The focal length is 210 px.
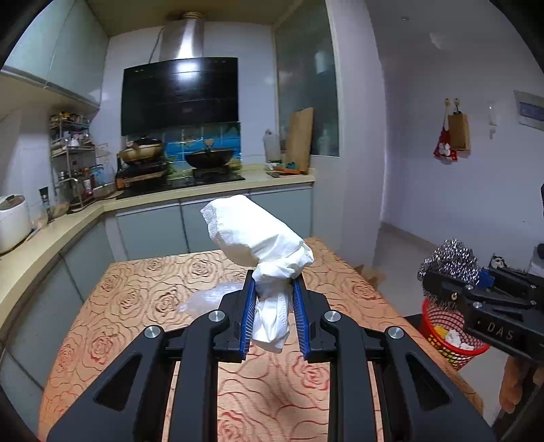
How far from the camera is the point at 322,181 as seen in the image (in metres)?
1.11

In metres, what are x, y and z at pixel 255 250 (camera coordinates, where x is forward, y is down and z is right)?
(0.109, 0.013, -0.008)

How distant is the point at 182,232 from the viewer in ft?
3.30

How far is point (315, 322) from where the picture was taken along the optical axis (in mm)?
76

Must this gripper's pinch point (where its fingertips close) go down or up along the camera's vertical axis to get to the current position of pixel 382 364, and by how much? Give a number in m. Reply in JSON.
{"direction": "down", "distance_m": 0.016}

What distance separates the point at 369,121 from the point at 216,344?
44.51 inches

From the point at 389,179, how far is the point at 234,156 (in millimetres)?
1778

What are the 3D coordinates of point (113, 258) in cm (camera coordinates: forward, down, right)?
(87.5, 17.3, -84.6)

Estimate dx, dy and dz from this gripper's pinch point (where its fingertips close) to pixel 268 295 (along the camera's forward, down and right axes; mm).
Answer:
(-21, 3, -1)

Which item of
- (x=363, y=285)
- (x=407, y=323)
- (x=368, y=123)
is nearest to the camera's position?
(x=407, y=323)

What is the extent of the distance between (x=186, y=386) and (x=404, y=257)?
2105 millimetres

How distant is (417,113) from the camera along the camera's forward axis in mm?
1524

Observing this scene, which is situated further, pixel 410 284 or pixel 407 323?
pixel 410 284

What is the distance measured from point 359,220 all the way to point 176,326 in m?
1.01

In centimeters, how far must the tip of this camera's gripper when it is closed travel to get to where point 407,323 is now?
31.7

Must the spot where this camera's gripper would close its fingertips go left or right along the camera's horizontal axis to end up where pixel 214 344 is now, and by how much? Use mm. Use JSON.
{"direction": "left", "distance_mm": 21}

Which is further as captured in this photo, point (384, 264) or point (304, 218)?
point (384, 264)

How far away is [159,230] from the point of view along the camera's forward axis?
3.137 ft

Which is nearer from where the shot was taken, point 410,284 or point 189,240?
point 189,240

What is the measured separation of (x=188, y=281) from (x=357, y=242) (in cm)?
95.8

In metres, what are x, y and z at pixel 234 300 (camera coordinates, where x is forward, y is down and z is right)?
(0.092, 0.035, -0.018)

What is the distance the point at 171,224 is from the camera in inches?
38.25

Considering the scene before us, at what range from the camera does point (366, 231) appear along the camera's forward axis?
1.11 m

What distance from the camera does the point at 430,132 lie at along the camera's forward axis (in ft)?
4.76

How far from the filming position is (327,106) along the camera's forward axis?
36.59 inches

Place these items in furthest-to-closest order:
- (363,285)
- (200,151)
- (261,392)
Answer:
(200,151) > (363,285) > (261,392)

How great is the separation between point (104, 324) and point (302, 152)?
120.3cm
